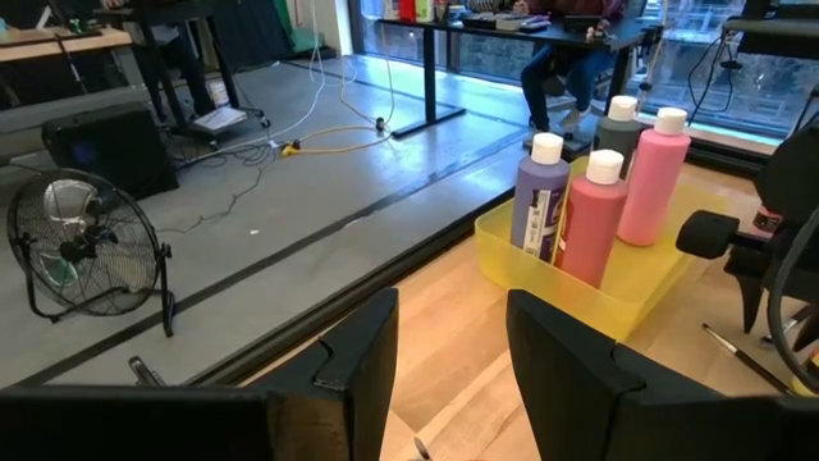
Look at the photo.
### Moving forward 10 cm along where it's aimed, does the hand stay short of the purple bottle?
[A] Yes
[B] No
A

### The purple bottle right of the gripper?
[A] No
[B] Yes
B

